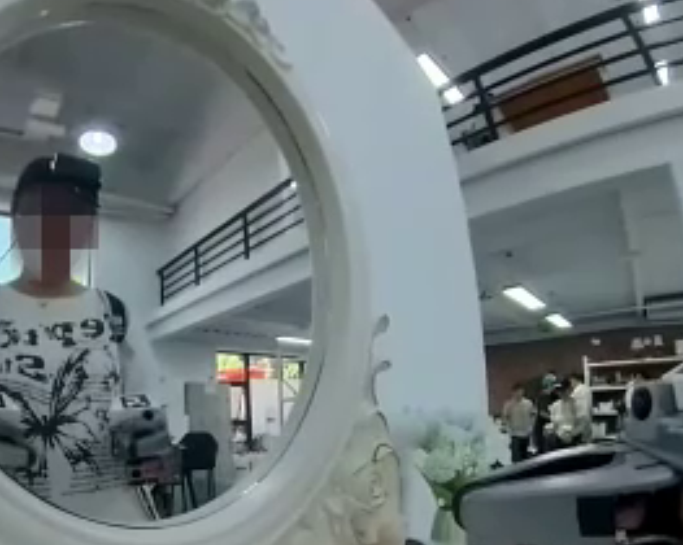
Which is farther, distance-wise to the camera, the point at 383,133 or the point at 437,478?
the point at 383,133

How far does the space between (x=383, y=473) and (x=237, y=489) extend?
219 mm

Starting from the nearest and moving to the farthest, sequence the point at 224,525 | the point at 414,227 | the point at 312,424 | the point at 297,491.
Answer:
1. the point at 224,525
2. the point at 297,491
3. the point at 312,424
4. the point at 414,227

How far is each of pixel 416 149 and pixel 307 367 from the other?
688 mm

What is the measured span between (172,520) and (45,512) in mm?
120

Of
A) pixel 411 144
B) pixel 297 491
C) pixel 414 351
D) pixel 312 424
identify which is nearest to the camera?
pixel 297 491

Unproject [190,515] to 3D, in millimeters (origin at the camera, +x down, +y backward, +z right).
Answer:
(217, -289, -132)

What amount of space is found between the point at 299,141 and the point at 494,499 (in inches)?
19.64

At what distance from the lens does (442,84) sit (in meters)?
3.785

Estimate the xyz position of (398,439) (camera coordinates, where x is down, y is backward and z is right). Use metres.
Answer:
(0.238, -0.543, 0.091)

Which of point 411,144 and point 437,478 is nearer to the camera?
point 437,478

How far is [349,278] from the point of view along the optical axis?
520mm

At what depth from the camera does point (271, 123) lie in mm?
559

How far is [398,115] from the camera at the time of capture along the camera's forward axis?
95.0 cm

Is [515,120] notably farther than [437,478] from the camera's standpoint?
Yes

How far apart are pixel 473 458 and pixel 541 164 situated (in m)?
2.998

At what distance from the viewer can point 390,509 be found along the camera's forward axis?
1.477 feet

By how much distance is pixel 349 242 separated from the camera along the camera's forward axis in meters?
0.536

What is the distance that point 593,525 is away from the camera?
144mm

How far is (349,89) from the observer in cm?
75.5

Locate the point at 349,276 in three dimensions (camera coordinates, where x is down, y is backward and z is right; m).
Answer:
(0.005, -0.522, 0.010)

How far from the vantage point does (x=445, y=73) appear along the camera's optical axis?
3.796 meters

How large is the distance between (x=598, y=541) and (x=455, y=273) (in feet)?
2.857
